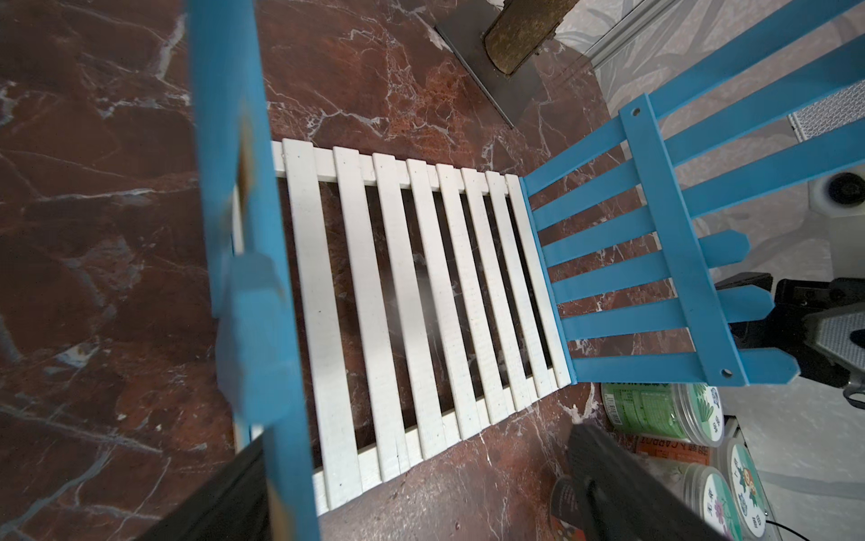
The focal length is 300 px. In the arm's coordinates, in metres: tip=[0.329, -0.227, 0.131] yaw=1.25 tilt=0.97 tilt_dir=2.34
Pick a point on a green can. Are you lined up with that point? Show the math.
Green can: pixel (677, 412)
Spot straight below the gripper: (331, 417)
Gap right in the picture ~ 0.319 m
Gap up in the picture ~ -0.007 m
Picture right, in the arm's axes = (cos(yaw), sin(yaw)) = (cos(1.25), sin(1.25)) = (0.315, 0.949)
Picture up, in the arm's axes = (-sin(yaw), cos(yaw)) = (-0.949, 0.315)
Move = gap right * picture right + gap up * picture up = 0.319 * (0.315, 0.949) + (-0.007) * (-0.949, 0.315) = (0.107, 0.301) m
Goal = tip + move = (0.329, -0.227) + (0.107, 0.301) = (0.436, 0.074) m
Length of the move = sqrt(0.107**2 + 0.301**2) = 0.319 m
Lined up (within 0.02 m)? 0.319 >= 0.02, so no
